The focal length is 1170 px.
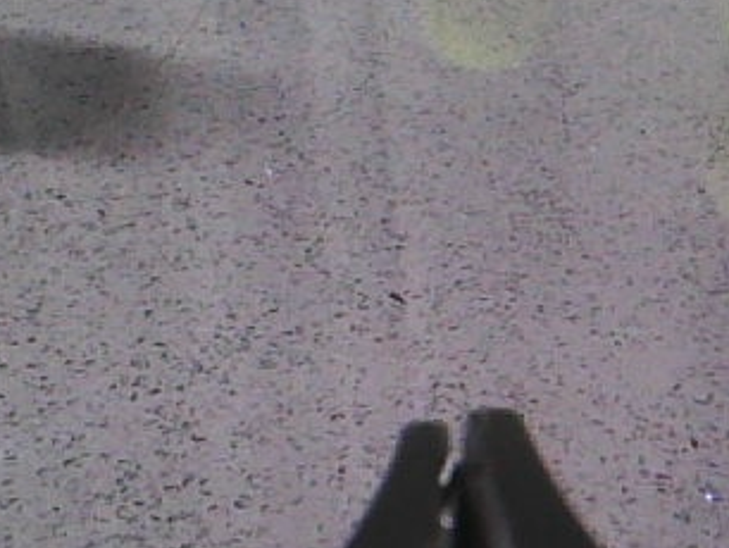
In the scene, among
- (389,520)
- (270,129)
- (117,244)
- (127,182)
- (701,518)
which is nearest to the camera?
(389,520)

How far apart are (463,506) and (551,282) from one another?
0.928 ft

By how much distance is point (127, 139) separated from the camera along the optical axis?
43.3 cm

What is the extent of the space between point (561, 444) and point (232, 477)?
0.09 metres

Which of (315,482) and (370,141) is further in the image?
(370,141)

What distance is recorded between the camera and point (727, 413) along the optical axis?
33.0 centimetres

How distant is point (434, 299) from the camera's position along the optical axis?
36.5 cm

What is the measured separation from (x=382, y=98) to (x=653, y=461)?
19.9 cm

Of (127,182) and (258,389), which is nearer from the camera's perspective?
(258,389)

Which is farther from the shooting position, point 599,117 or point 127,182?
point 599,117

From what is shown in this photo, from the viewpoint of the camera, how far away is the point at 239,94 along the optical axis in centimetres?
46.0

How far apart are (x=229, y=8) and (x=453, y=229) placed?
0.18 meters

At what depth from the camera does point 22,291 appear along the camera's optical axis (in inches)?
14.42

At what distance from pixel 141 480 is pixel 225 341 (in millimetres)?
54

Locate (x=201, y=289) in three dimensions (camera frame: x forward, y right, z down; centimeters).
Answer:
(36.8, -5.0, 0.4)

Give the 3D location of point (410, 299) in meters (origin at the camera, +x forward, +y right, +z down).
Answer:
(0.365, 0.014, 0.008)

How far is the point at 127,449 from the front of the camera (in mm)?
319

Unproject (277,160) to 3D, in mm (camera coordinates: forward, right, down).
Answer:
(423, -31, -41)

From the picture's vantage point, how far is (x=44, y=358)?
344 mm

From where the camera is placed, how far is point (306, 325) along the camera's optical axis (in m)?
0.36

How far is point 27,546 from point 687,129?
282mm

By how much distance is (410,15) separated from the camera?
51.6 centimetres

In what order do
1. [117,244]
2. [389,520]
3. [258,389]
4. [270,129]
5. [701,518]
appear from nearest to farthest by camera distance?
[389,520]
[701,518]
[258,389]
[117,244]
[270,129]
